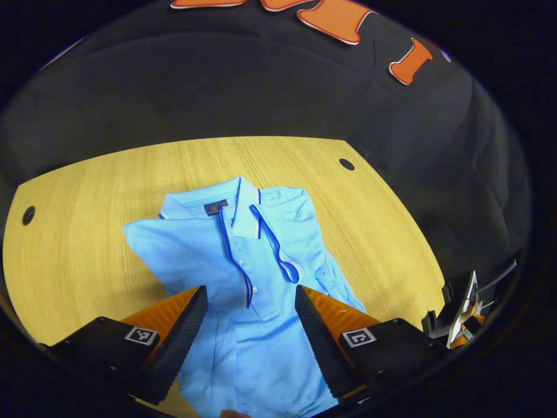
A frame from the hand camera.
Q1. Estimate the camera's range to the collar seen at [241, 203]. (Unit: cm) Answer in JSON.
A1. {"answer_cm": 30.4}

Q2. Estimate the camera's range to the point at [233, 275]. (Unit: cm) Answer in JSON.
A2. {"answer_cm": 22.9}

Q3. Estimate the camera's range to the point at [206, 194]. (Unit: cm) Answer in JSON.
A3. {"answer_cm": 30.0}

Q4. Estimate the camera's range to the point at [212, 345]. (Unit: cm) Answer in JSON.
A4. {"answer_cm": 15.8}

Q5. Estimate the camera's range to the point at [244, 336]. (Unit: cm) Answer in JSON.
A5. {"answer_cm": 18.4}

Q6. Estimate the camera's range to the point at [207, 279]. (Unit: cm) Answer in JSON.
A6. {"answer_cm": 21.2}

